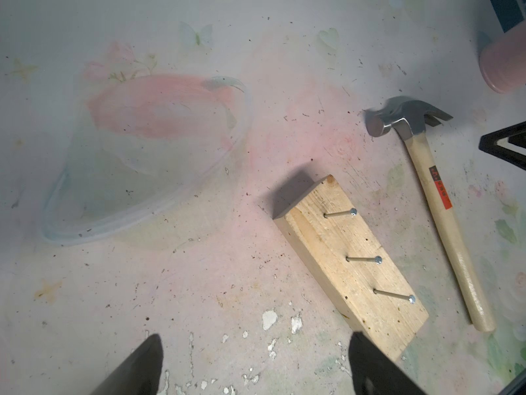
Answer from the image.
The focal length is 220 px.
Q1. Determine if the end effector, advanced 0.2 metres along its pointing direction, would still be short of the hammer. Answer yes or no.
A1. yes

Q2. distance camera the wooden block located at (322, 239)
A2. 0.247 metres

Q3. Please say if the hammer is on the left or right of the tool.
A3. right

